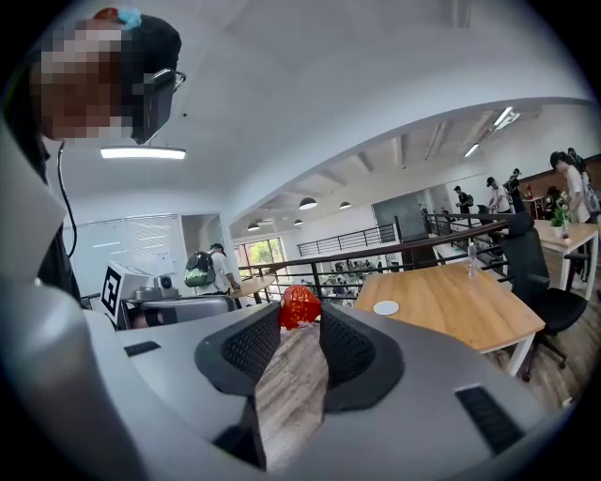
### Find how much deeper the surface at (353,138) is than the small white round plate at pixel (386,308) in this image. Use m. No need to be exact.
0.5

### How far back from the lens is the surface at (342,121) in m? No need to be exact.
1.3

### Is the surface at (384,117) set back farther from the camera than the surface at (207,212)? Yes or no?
No.

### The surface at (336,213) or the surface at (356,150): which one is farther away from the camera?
surface at (336,213)

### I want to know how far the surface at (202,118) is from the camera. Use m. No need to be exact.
1.5

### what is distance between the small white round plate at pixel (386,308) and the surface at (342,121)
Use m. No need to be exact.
1.8

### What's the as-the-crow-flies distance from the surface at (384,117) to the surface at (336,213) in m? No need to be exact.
6.0

